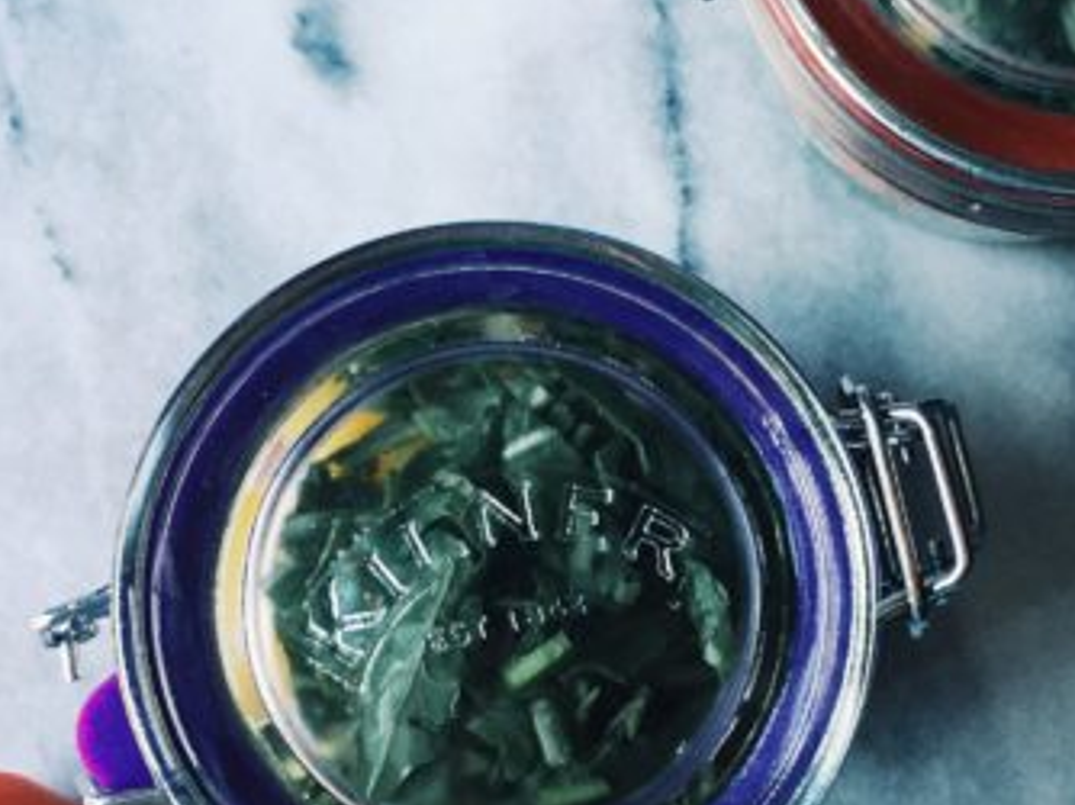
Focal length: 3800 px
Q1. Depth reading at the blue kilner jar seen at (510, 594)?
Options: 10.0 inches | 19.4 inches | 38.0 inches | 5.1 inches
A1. 19.4 inches

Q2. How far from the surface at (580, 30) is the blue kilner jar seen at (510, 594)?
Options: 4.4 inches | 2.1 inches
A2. 4.4 inches

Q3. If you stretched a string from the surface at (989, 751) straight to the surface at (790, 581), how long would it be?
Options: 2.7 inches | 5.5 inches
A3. 2.7 inches

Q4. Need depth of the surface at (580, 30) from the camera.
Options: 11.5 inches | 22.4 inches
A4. 22.4 inches

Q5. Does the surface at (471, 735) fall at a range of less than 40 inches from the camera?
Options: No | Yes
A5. Yes

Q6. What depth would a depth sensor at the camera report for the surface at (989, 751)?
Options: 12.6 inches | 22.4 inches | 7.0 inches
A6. 22.4 inches

